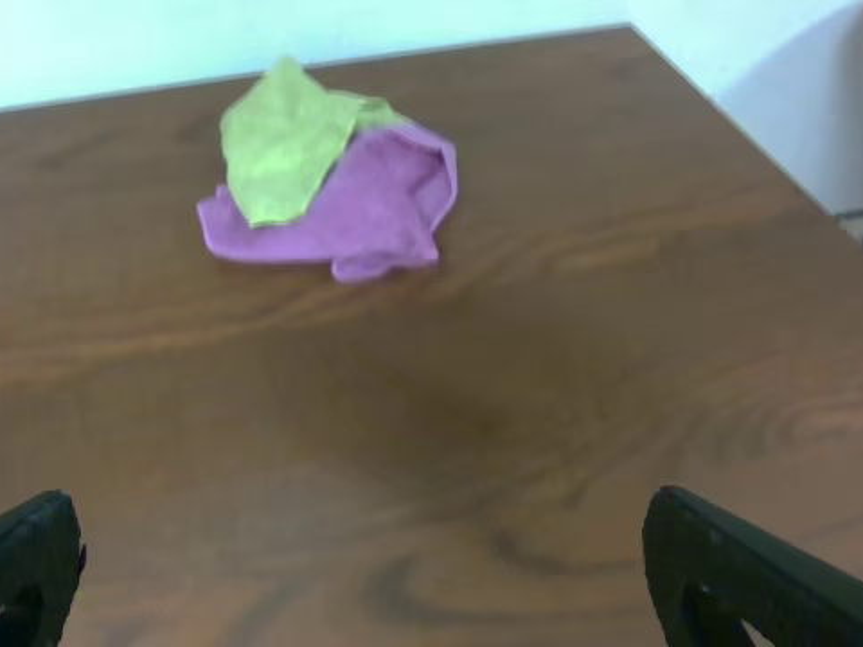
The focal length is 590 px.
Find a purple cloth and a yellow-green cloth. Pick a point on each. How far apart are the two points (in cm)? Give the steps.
Purple cloth: pixel (387, 194), depth: about 45.0 cm
Yellow-green cloth: pixel (292, 123), depth: about 52.2 cm
Gap in the image plane: about 11.4 cm
Depth gap = 52.2 - 45.0 = 7.2 cm
Distance = sqrt(gap in the image plane^2 + depth gap^2) = sqrt(11.4^2 + 7.2^2) = 13.5 cm
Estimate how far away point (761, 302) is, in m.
0.457
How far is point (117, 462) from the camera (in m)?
0.380
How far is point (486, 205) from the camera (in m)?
0.520
